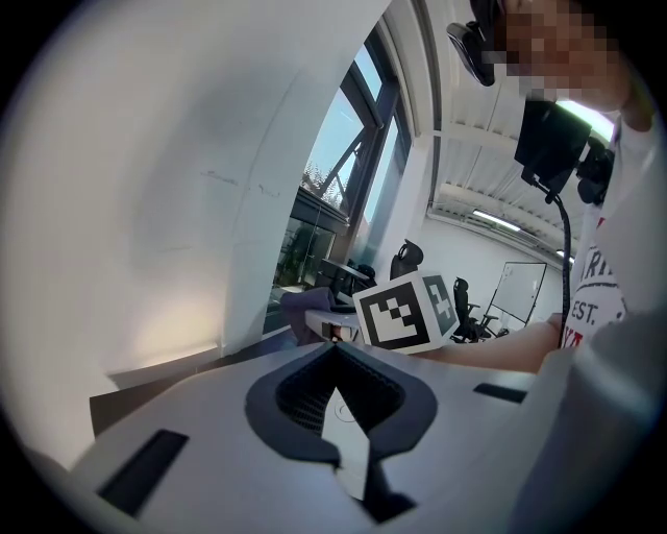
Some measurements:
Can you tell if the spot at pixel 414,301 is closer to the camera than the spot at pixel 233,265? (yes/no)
Yes.

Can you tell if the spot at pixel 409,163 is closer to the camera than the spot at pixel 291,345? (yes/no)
No.

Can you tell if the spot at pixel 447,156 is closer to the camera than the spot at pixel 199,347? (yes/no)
No.

